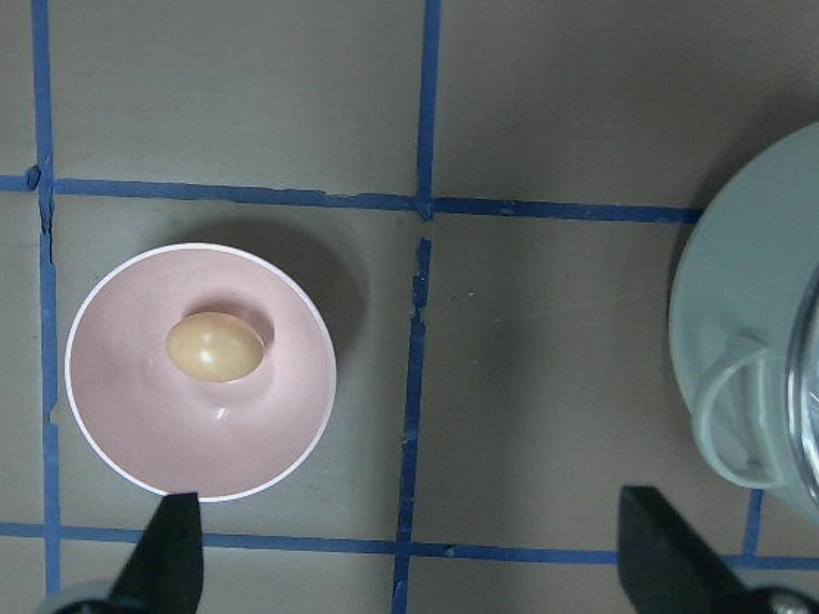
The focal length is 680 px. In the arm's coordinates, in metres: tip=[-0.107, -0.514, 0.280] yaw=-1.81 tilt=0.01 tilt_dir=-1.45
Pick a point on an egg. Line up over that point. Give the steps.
Egg: at (215, 348)
Spot straight below the gripper: (368, 304)
Gap right in the image ≈ -0.093 m
Gap up in the image ≈ -0.017 m
Image right, in the arm's axes = (cos(yaw), sin(yaw)) = (cos(-1.81), sin(-1.81)) = (-0.237, -0.972)
Image up, in the arm's axes = (-sin(yaw), cos(yaw)) = (0.972, -0.237)
Move = gap right × image right + gap up × image up = -0.093 × (-0.237, -0.972) + (-0.017) × (0.972, -0.237) = (0.006, 0.094) m
New position = tip + move = (-0.107, -0.514) + (0.006, 0.094) = (-0.101, -0.420) m
Length of the move = √(0.006² + 0.094²) = 0.094 m
Lined up before moving (within 0.02 m)? 0.094 ≥ 0.02, so no
